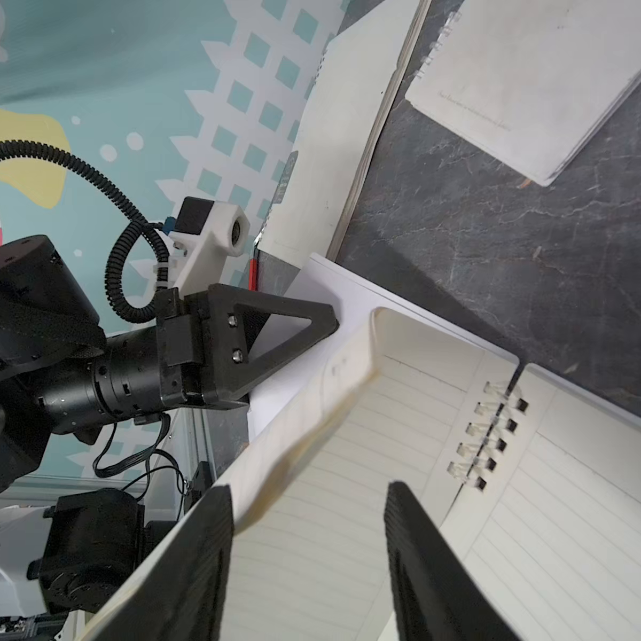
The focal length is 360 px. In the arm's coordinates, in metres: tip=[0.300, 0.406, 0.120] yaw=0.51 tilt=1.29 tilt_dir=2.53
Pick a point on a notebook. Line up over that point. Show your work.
Notebook: at (528, 72)
Where the gripper would land: (531, 537)
Offset right in the picture ≈ 0.075 m
Offset up in the picture ≈ 0.207 m
Picture right, in the arm's axes = (cos(yaw), sin(yaw)) = (cos(0.51), sin(0.51)) = (0.873, 0.488)
Picture up, in the arm's axes = (-sin(yaw), cos(yaw)) = (-0.488, 0.873)
Move = offset right * picture right + offset up * picture up = 0.075 * (0.873, 0.488) + 0.207 * (-0.488, 0.873) = (-0.036, 0.217) m
Target = tip + move = (0.300, 0.406) + (-0.036, 0.217) = (0.264, 0.623) m
Length of the move = sqrt((-0.036)^2 + 0.217^2) = 0.220 m
Lined up before moving (within 0.02 m)? 0.220 >= 0.02, so no
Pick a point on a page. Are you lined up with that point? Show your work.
Page: at (620, 537)
Where the gripper would land: (531, 537)
Offset right in the picture ≈ 0.030 m
Offset up in the picture ≈ -0.002 m
Picture right, in the arm's axes = (cos(yaw), sin(yaw)) = (cos(0.51), sin(0.51)) = (0.873, 0.488)
Picture up, in the arm's axes = (-sin(yaw), cos(yaw)) = (-0.488, 0.873)
Move = offset right * picture right + offset up * picture up = 0.030 * (0.873, 0.488) + (-0.002) * (-0.488, 0.873) = (0.027, 0.013) m
Target = tip + move = (0.300, 0.406) + (0.027, 0.013) = (0.327, 0.419) m
Length of the move = sqrt(0.027^2 + 0.013^2) = 0.030 m
Lined up (within 0.02 m)? 0.030 >= 0.02, so no
